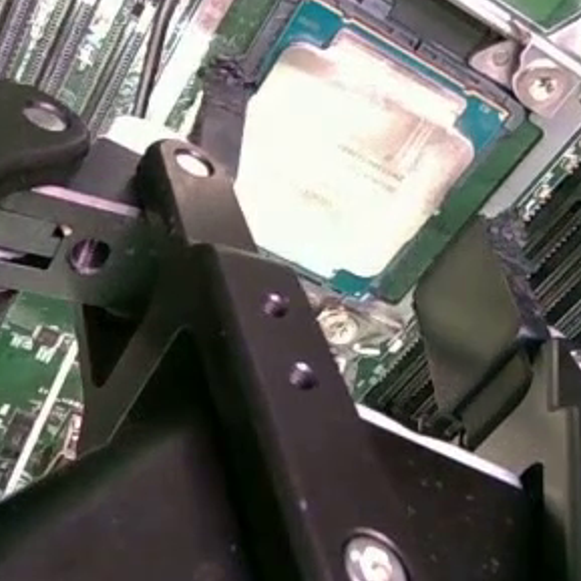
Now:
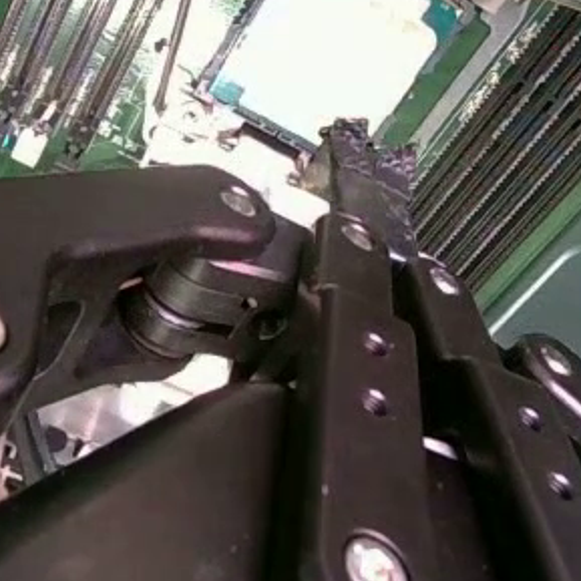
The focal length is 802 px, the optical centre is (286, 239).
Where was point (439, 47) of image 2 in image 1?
[476, 157]
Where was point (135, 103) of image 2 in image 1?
hidden
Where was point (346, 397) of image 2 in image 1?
on the gripper
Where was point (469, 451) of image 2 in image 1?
on the gripper
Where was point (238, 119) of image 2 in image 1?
hidden
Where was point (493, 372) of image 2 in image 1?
on the gripper
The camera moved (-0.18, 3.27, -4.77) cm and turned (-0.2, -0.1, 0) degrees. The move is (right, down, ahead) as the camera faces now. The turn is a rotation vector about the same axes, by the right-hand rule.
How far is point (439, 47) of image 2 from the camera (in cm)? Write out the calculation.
In image 1: (476, 157)
Lens distortion: small
Corrected for the turn = (476, 157) rotated by (0.2, 0.1, 0) degrees = (478, 154)
Parallax in y = 154 - 47 = 107 px
Pixels from centre = 154 - 239 = -85 px
Depth = (focal length * move down - pixels from centre * move ahead) / parallax = (802 * 3.27 - (-85) * (-4.77)) / 107 = (2622.54 - 405.45) / 107 = 2217.09 / 107 = 20.7 cm
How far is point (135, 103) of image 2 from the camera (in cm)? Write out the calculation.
In image 1: hidden, so can't triangulate
Depth: about 22.1 cm
